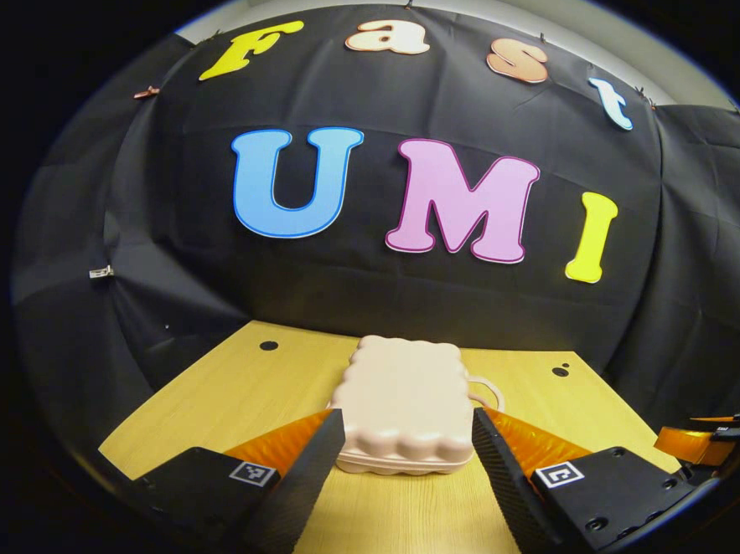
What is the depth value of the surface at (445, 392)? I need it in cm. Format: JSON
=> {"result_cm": 38.3}
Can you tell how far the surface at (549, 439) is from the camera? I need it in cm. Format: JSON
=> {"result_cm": 8.3}
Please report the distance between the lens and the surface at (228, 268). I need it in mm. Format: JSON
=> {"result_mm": 689}
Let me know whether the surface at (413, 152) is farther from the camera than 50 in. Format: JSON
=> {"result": false}
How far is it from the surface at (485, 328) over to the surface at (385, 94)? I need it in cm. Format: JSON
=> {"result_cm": 77.0}
